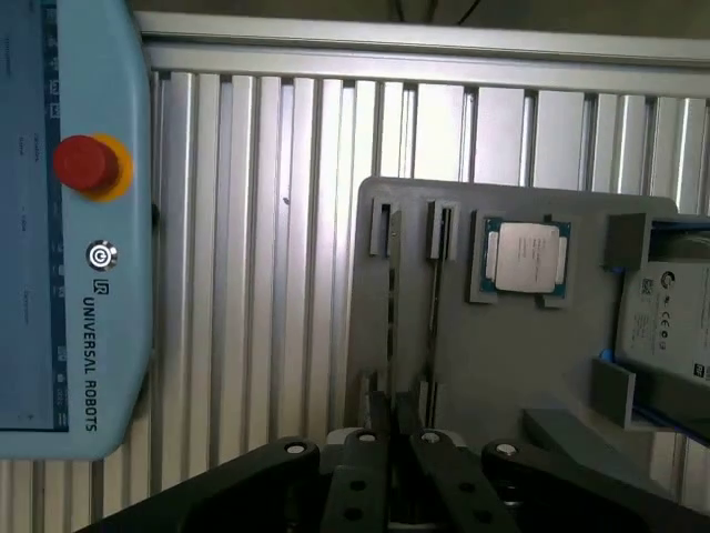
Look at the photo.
[INFO] the CPU at (523, 258) range from camera (mm): 267
[INFO] the drive at (666, 322) camera distance (mm): 235
[INFO] viewer distance to the ribbed metal desk at (279, 277) (mm): 293
[INFO] 3D dist the CPU at (523, 258) to the grey tray at (499, 368) (mm): 74
[INFO] Distance (the drive at (666, 322), the ribbed metal desk at (279, 277)) (mm): 229
[INFO] Distance (pixel (205, 405), pixel (505, 259)) (mm): 218
[INFO] sensor-to-pixel (456, 254) distance (mm): 259
